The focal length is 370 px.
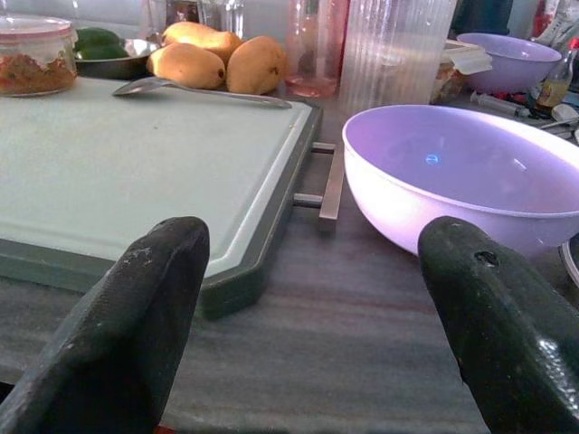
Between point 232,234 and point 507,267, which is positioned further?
point 232,234

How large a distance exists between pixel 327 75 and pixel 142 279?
1.453ft

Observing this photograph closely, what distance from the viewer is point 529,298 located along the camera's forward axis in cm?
6.2

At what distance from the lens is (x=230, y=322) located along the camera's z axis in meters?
0.173

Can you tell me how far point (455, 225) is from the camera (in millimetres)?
88

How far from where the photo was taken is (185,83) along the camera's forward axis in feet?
1.336

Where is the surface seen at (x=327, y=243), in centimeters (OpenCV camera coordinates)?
(2.1, 1.7, 22.5)

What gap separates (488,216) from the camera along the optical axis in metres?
0.152

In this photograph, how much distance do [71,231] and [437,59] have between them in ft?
1.084

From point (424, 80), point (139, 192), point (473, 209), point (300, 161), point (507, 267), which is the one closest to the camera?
point (507, 267)

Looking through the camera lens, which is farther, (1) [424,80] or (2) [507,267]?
(1) [424,80]

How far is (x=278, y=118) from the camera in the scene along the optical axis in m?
0.346

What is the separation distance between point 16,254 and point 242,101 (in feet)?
0.834

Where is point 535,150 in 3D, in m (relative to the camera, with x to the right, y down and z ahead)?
(0.154, -0.041, 0.231)

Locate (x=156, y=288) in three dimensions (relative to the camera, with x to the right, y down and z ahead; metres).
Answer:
(-0.024, 0.013, 0.065)

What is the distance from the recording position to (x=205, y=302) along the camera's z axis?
166 millimetres

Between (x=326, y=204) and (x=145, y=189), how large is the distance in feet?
0.372

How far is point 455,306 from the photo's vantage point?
78 mm

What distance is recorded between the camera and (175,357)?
7.6 cm

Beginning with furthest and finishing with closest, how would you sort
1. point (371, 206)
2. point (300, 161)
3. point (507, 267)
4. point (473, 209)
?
point (300, 161) > point (371, 206) > point (473, 209) > point (507, 267)

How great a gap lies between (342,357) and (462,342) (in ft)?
0.307

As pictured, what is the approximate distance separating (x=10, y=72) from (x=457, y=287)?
1.381ft

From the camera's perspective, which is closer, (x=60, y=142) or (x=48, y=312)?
(x=48, y=312)
